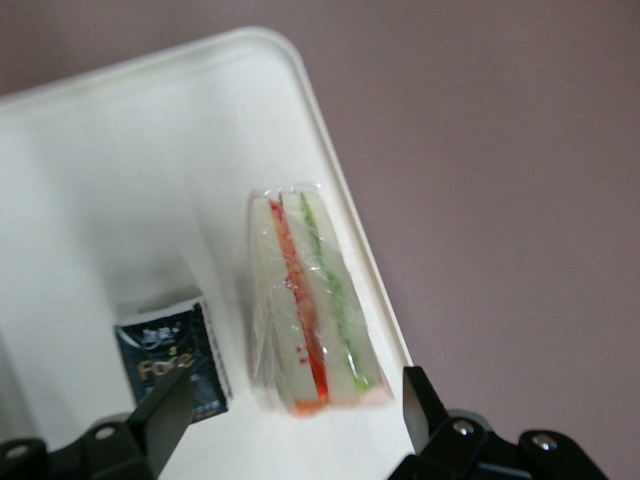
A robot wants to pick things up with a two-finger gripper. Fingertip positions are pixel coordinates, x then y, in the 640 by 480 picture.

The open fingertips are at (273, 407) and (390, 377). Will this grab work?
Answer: No

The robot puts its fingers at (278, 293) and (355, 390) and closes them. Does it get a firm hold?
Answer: No

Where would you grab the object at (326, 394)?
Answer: [[255, 336], [372, 305]]

